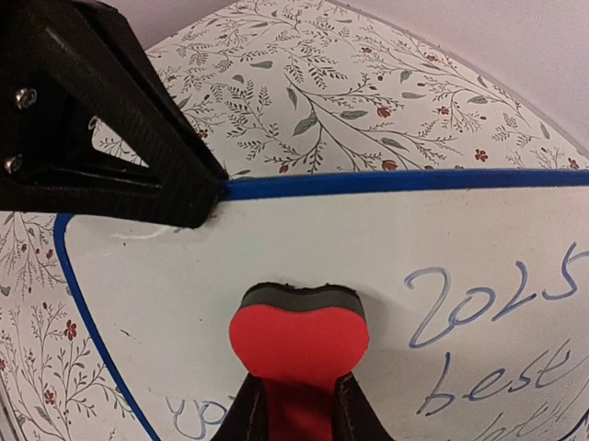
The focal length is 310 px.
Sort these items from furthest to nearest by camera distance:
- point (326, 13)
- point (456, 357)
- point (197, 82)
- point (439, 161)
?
point (326, 13)
point (197, 82)
point (439, 161)
point (456, 357)

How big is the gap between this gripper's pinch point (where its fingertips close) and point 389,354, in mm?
35

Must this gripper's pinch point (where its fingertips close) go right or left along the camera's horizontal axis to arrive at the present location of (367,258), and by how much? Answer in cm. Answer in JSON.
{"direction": "right", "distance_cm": 2.0}

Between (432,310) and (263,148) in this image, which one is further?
(263,148)

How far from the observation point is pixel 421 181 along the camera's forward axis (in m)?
0.082

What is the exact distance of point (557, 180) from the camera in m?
0.078

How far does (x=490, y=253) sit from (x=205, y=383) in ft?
0.393

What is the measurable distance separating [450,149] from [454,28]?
232 mm

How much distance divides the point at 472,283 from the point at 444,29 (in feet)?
1.489

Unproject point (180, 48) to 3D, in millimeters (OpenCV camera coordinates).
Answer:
(-183, -271, 424)

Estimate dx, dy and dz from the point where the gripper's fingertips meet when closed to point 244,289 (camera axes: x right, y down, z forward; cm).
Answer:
(-1.8, -3.0, 0.4)

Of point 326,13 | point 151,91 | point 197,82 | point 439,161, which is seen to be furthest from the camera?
point 326,13

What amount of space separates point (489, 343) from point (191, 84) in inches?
16.35

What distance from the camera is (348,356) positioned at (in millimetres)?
80

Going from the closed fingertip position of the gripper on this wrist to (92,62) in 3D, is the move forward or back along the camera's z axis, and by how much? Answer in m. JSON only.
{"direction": "back", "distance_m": 0.035}

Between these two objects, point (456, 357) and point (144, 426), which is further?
point (144, 426)

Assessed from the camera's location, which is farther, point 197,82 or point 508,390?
point 197,82

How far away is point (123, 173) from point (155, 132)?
2.2 centimetres

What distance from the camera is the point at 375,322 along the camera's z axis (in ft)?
0.326

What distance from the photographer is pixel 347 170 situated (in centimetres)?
29.2

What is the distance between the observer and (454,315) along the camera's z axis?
97 millimetres

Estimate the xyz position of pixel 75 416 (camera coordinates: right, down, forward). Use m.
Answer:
(-0.202, 0.181, 0.198)

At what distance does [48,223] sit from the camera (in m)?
0.295

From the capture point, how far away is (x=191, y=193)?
81 millimetres

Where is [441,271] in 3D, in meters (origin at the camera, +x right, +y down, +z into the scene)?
(0.046, 0.017, 0.092)

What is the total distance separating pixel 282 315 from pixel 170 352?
0.203 ft

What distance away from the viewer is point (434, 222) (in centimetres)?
8.6
